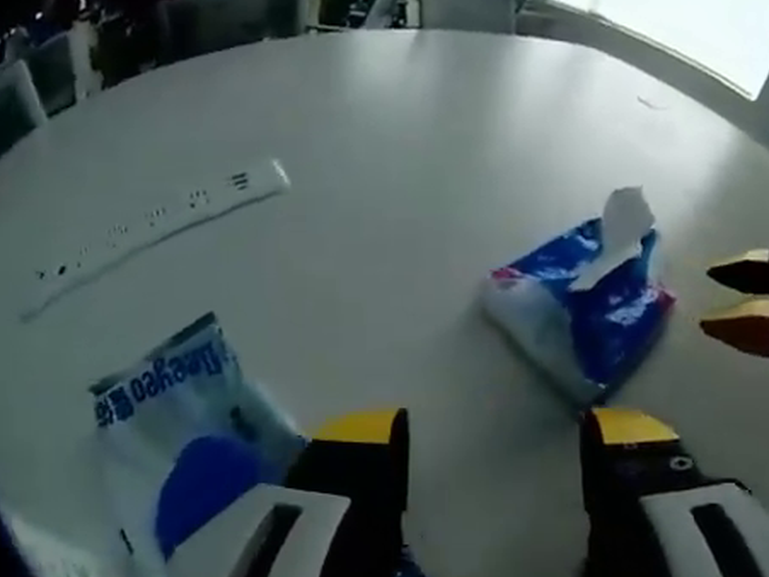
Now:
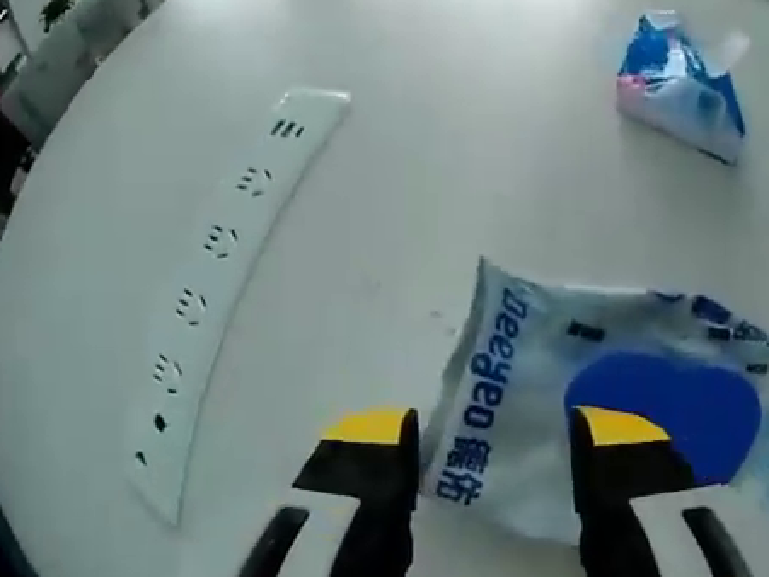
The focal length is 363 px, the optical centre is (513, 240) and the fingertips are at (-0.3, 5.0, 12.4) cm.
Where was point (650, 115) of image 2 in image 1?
[497, 310]
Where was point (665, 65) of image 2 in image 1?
[566, 272]
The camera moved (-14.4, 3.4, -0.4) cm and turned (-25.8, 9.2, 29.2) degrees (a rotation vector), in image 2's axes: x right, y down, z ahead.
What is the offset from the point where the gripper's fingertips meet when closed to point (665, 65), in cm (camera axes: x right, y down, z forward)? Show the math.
In image 1: (566, 272)
Lens distortion: too large to triangulate
Depth by eye ≈ 22.0 cm
Right of the camera ≈ 10.9 cm
Down from the camera ≈ -12.4 cm
From the fingertips = (right, down, depth) − fingertips = (10.9, -12.4, 22.0) − (-0.3, 5.0, 12.4) = (11.2, -17.4, 9.6) cm
Between the fingers? no
